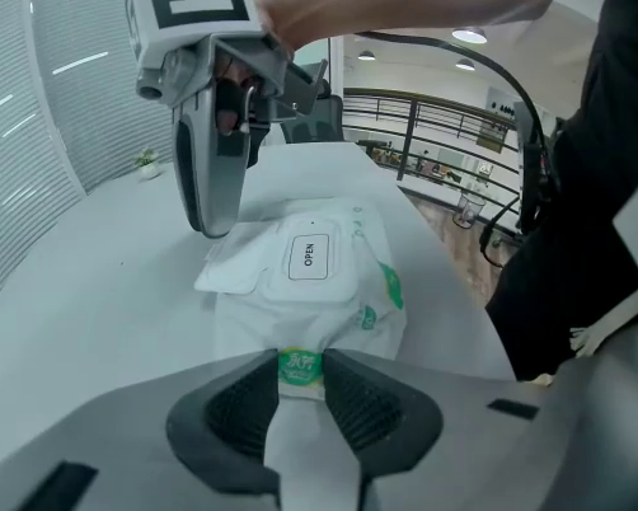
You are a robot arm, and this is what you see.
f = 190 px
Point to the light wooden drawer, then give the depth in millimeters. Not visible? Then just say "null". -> null
At which pixel can you see the pack, and how far away, in millimeters? Not visible? Then just say "null". -> (365, 306), 127mm
How far from point (313, 226) is point (211, 324)? Answer in millimeters. Number only. -> 124
For the log: distance between point (460, 230) and point (470, 244)? Answer in millimeters. Number only. -> 187
